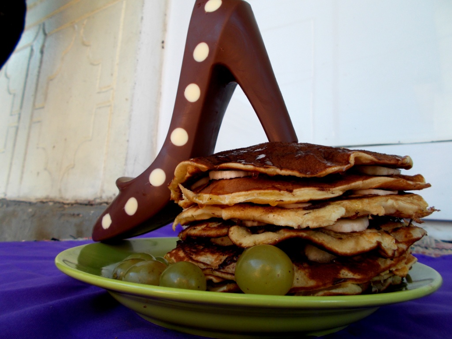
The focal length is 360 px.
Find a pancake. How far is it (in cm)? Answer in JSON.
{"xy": [301, 214], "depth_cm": 15.4}
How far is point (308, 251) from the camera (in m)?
0.166
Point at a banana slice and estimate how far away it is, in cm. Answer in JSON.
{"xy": [377, 170], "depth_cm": 18.1}
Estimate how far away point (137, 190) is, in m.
0.241
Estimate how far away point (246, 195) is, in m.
0.162
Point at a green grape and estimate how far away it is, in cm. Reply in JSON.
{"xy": [264, 270], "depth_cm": 13.5}
